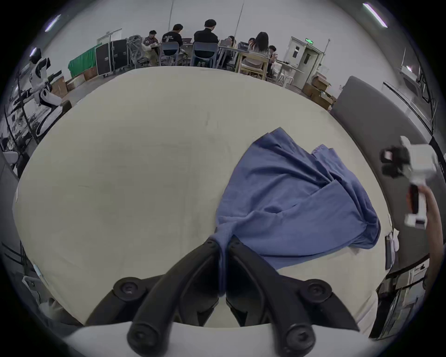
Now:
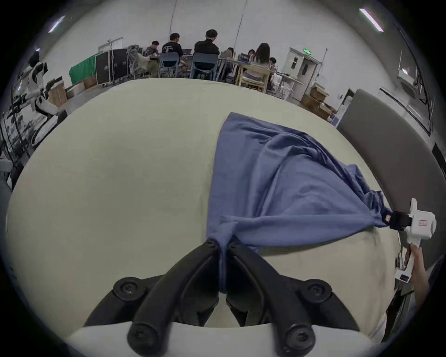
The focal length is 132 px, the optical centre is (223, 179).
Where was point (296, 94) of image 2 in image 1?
[298, 83]
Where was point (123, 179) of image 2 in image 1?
[138, 134]
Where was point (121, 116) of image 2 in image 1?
[131, 97]
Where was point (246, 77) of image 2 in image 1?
[245, 65]
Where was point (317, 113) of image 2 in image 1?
[318, 102]
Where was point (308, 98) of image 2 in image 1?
[309, 87]
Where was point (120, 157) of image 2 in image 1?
[134, 122]
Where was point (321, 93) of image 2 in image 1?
[323, 83]
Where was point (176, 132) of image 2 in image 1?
[176, 106]
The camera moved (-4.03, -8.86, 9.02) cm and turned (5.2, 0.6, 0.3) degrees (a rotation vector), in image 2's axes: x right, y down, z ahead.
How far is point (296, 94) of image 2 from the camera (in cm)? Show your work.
Same point in image 1: (298, 83)
Lens distortion: too large to triangulate
Depth by eye ≈ 468.5 cm
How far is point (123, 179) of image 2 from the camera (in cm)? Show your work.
Same point in image 1: (138, 134)
Lens distortion: too large to triangulate
Depth by eye ≈ 19.6 cm
